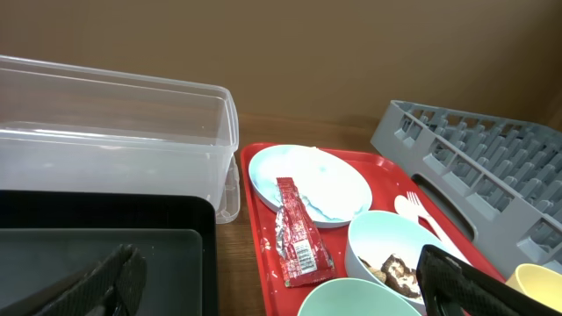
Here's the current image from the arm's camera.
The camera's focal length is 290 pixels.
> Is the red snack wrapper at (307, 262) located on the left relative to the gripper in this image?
no
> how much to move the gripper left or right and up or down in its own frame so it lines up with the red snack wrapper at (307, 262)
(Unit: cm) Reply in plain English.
In the gripper's own frame, pointing the fingers straight at the red snack wrapper at (307, 262) calls for a shift of 2.7 centimetres to the right and 15.4 centimetres down.
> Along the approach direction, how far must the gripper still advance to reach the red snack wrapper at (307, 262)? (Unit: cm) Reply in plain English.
Along where the gripper points, the separation between its tips and the red snack wrapper at (307, 262) is 14.6 centimetres.
